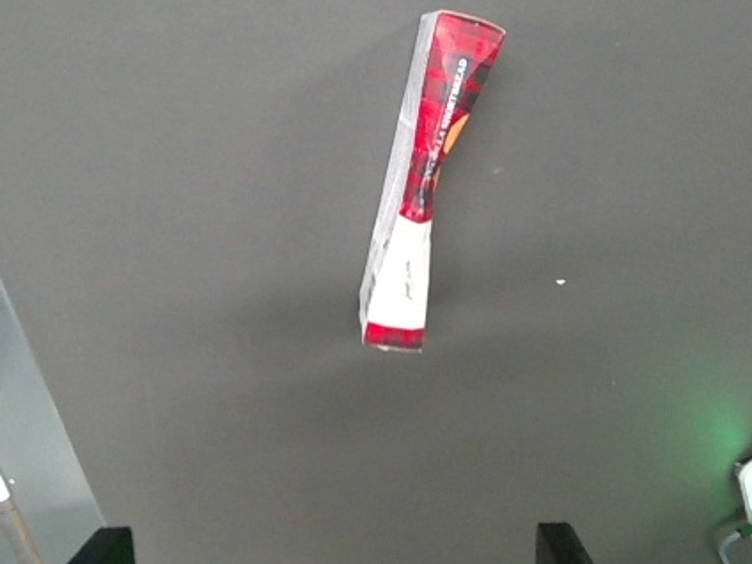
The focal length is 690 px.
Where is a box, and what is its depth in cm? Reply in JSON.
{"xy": [421, 187], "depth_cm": 41.4}
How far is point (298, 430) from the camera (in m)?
0.596
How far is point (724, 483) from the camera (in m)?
0.660
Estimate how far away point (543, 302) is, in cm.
57.2
